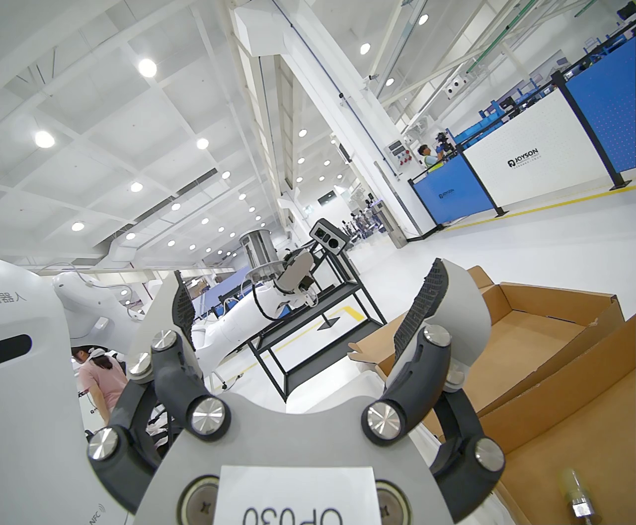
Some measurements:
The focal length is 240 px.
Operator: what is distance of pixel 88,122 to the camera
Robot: 292cm
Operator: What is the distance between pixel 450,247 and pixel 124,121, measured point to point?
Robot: 466cm
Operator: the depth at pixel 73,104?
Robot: 268cm
